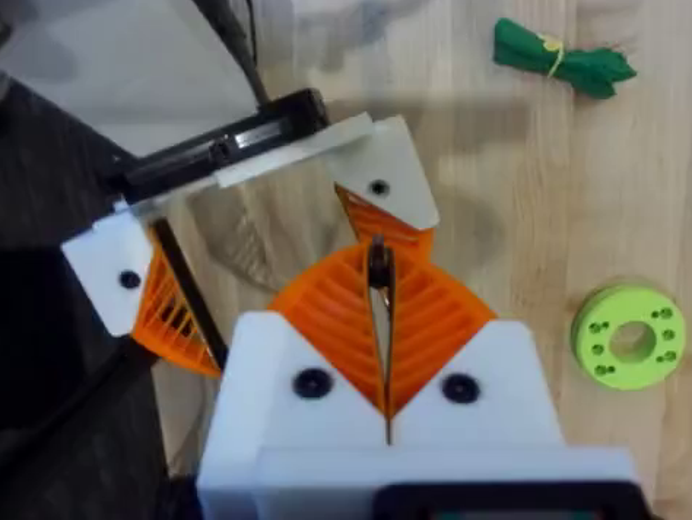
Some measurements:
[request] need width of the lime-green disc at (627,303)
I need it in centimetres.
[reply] Roughly 9.1 centimetres.
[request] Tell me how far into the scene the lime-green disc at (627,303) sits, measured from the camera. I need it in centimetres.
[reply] That's 42.5 centimetres.
